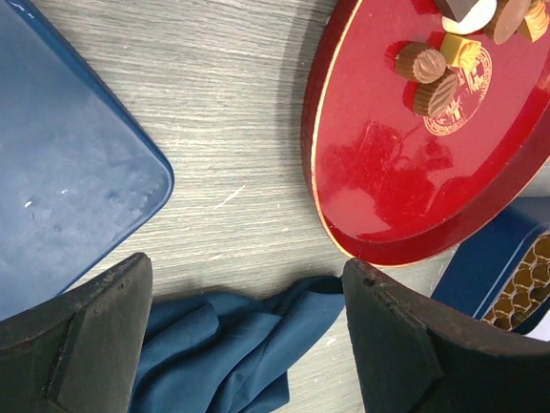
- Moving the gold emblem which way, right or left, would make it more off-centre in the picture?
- Right.
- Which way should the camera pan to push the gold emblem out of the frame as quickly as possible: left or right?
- Left.
